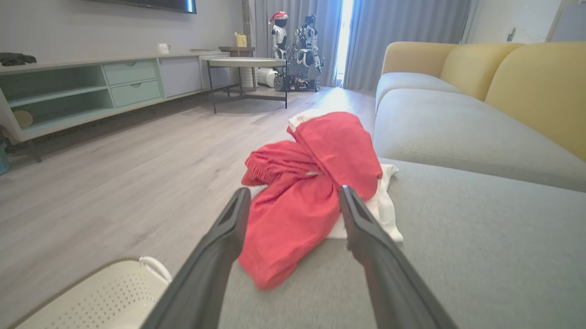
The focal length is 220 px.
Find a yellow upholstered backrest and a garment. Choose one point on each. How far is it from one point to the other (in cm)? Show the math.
Yellow upholstered backrest: pixel (473, 61), depth ≈ 161.8 cm
Garment: pixel (294, 216), depth ≈ 26.2 cm
Difference across the image ≈ 162.2 cm
Depth difference = 161.8 - 26.2 = 135.6 cm
Straight-line distance = √(difference across the image² + depth difference²) = √(162.2² + 135.6²) = 211.4 cm
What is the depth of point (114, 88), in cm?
152.4
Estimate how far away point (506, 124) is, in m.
0.82
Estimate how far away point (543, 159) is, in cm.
57.0
